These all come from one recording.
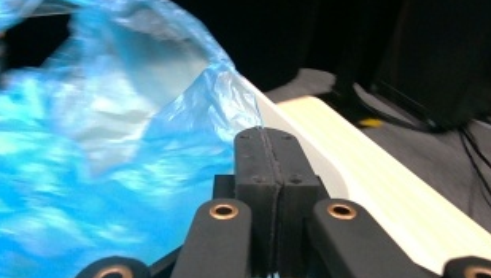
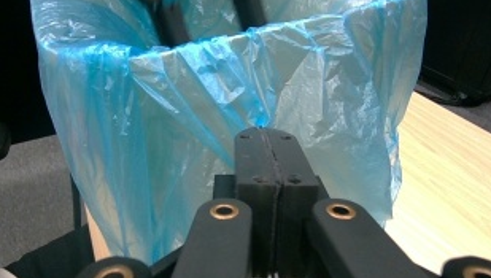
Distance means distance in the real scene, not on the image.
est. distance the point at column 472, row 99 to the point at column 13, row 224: 2.03 metres.
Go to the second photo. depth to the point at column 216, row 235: 0.06 metres.
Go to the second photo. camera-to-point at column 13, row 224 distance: 1.16 metres.
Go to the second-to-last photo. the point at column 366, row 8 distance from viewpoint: 1.59 metres.
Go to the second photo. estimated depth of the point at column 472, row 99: 1.68 metres.
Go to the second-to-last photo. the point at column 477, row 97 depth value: 1.68 metres.
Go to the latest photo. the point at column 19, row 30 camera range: 1.14 metres.
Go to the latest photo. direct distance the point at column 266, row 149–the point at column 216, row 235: 0.04 metres.
